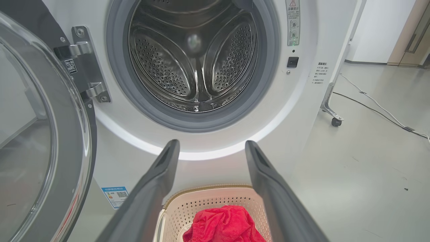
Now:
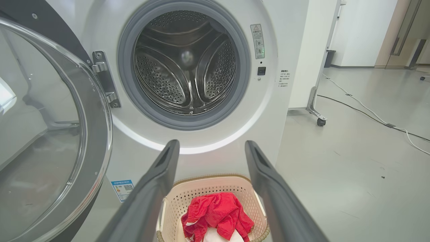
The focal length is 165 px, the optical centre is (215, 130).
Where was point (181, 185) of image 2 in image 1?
[184, 195]
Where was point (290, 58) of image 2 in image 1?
[332, 48]
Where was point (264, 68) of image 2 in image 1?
[296, 58]
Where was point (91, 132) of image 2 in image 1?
[64, 140]
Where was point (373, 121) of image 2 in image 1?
[390, 123]
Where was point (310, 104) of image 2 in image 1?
[325, 101]
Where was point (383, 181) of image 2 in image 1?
[405, 194]
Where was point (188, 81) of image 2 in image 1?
[195, 71]
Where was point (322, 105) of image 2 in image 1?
[336, 103]
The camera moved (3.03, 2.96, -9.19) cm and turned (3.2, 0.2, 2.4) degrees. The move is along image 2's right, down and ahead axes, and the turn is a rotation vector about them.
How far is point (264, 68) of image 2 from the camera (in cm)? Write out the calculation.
Same point in image 1: (296, 58)
Lens distortion: small
With the camera's turn undone = (296, 58) rotated by (-3.2, -0.2, -2.4) degrees = (291, 66)
Disparity in x = 291 - 264 = 27 px
Pixels from centre = 291 - 215 = 76 px
Depth = (focal length * move right - pixels from centre * move ahead) / disparity = (165 * 3.03 - 76 * (-9.19)) / 27 = (499.95 - (-698.44)) / 27 = 1198.39 / 27 = 44.4 cm
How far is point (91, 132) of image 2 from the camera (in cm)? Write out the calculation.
Same point in image 1: (64, 140)
Lens distortion: too large to triangulate
Depth by eye: about 30.0 cm
